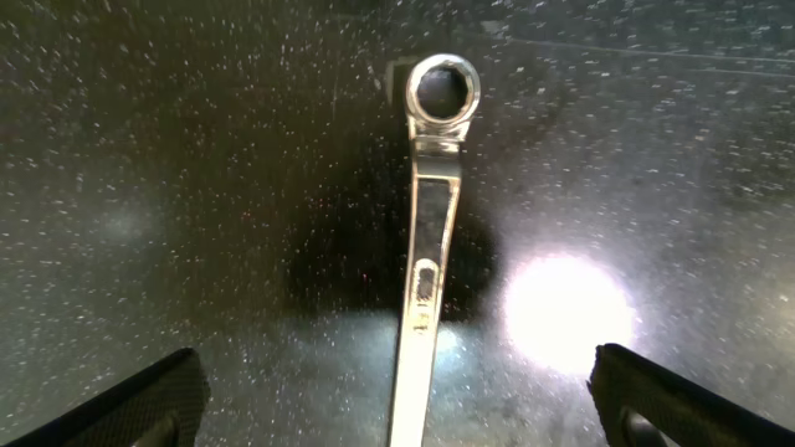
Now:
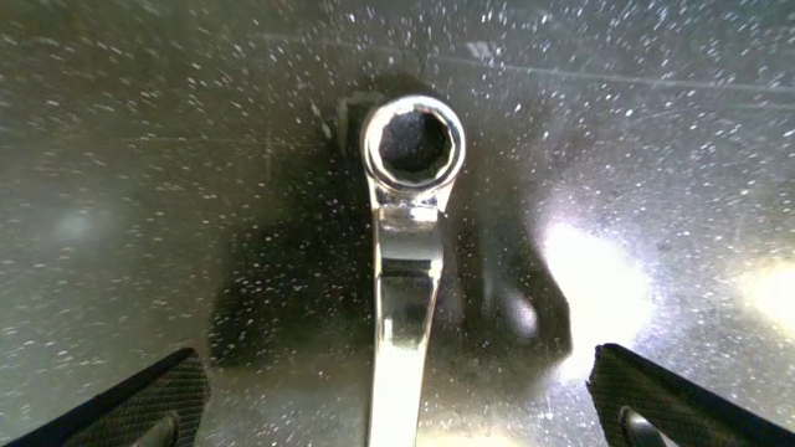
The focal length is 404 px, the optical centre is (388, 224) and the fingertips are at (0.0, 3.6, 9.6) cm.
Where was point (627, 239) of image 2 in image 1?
[608, 173]
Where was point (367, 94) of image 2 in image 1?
[408, 58]
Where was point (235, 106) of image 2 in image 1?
[313, 66]
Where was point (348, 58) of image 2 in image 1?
[395, 32]
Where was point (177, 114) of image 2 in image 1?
[270, 72]
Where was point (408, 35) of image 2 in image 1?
[439, 15]
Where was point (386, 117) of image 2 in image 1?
[423, 69]
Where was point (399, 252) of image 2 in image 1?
[430, 171]
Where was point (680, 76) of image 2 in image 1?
[644, 47]
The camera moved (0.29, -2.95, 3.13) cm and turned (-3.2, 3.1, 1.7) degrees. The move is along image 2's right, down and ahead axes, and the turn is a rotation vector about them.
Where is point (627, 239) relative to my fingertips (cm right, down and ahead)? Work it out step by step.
In image 1: (608, 173)
Lens distortion: small
With the camera's turn undone = (608, 173) rotated by (3.2, -3.1, -1.7) degrees = (580, 146)
Shift in y = 146 - 239 = -93 px
Pixels from centre = 146 - 224 = -78 px
Depth = (focal length * move down - pixels from centre * move ahead) / shift = (404 * (-2.95) - (-78) * 3.13) / (-93) = (-1191.8 - (-244.14)) / (-93) = -947.66 / (-93) = 10.2 cm
Right of the camera = (x - centre x) * depth / focal length = (627 - 388) * 10.2 / 404 = 6.0 cm
Down from the camera = (y - centre y) * depth / focal length = (239 - 224) * 10.2 / 404 = 0.4 cm
Offset = (right, down, depth) - fingertips = (6.0, 0.4, 10.2) - (0.0, 3.6, 9.6) = (6.0, -3.2, 0.6) cm
Would the fingertips close on that exact spot? no
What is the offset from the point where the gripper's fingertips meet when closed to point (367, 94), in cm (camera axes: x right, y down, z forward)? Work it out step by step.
In image 1: (408, 58)
Lens distortion: small
With the camera's turn undone = (408, 58) rotated by (3.2, -3.1, -1.7) degrees = (381, 31)
Shift in y = 31 - 94 = -63 px
Pixels from centre = 31 - 224 = -193 px
Depth = (focal length * move down - pixels from centre * move ahead) / shift = (404 * (-2.95) - (-193) * 3.13) / (-63) = (-1191.8 - (-604.09)) / (-63) = -587.71 / (-63) = 9.3 cm
Right of the camera = (x - centre x) * depth / focal length = (367 - 388) * 9.3 / 404 = -0.5 cm
Down from the camera = (y - centre y) * depth / focal length = (94 - 224) * 9.3 / 404 = -3.0 cm
Offset = (right, down, depth) - fingertips = (-0.5, -3.0, 9.3) - (0.0, 3.6, 9.6) = (-0.5, -6.6, -0.3) cm
Would the fingertips close on that exact spot? no
